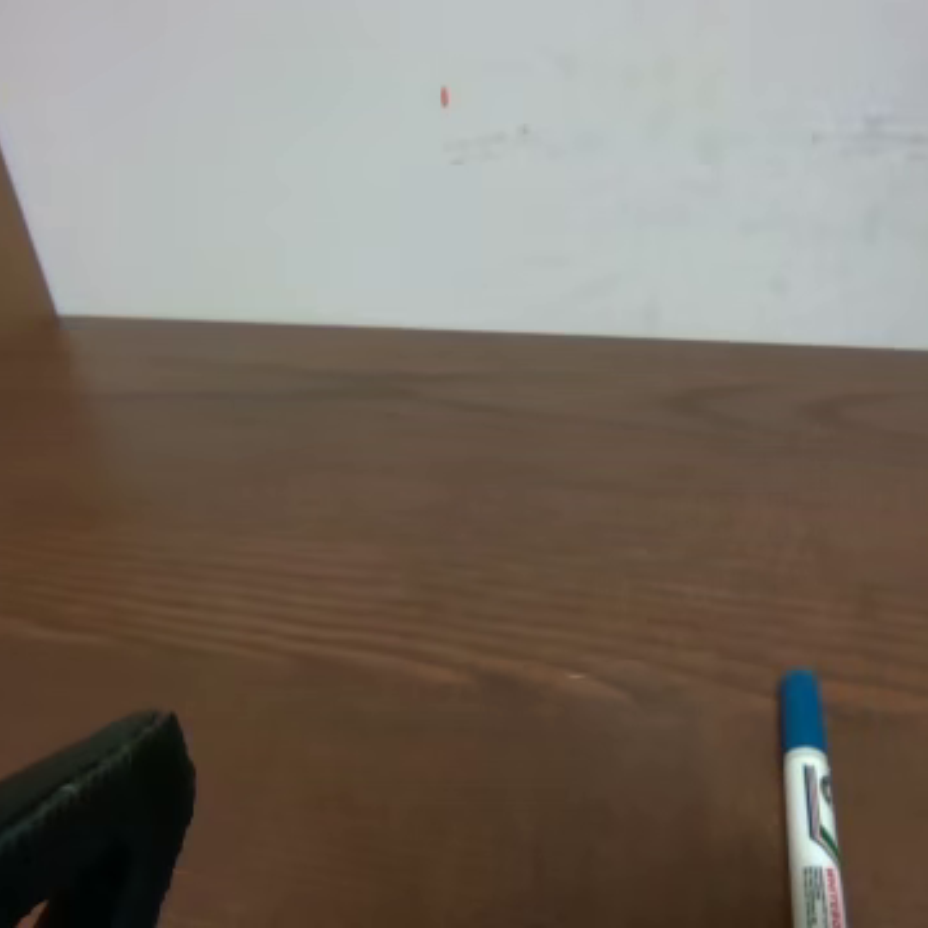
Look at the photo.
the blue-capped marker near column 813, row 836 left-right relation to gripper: right
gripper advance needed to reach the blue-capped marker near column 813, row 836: 10.5 cm
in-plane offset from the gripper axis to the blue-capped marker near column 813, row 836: right: 7.3 cm; down: 13.8 cm
